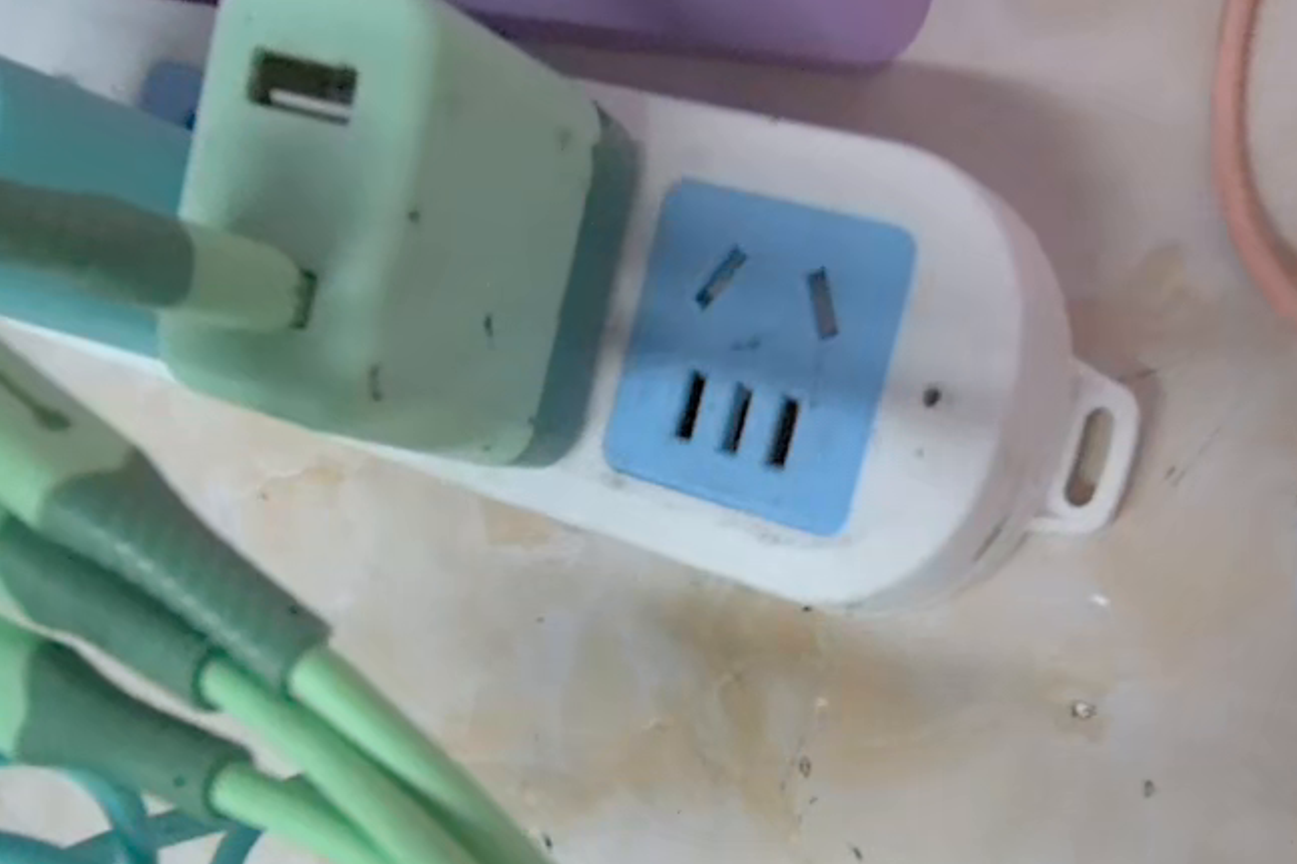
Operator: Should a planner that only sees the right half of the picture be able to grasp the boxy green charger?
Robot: no
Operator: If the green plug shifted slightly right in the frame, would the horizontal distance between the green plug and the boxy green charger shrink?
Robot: yes
